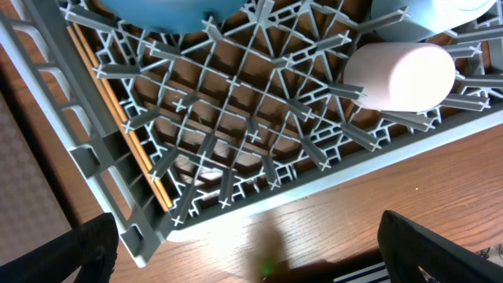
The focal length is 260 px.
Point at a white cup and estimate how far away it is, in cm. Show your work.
Location: (404, 71)
Endpoints: (398, 110), (400, 43)
Apparent size = √((400 - 398)² + (110 - 43)²) = 67 px
Actual size ≈ 5.9 cm
Depth = focal length · actual size / apparent size = 260 · 5.9 / 67 = 22.9 cm
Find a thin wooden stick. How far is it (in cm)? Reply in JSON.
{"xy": [104, 86], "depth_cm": 29.1}
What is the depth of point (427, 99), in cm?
21.9
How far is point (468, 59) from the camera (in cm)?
30.0
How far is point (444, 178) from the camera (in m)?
0.36
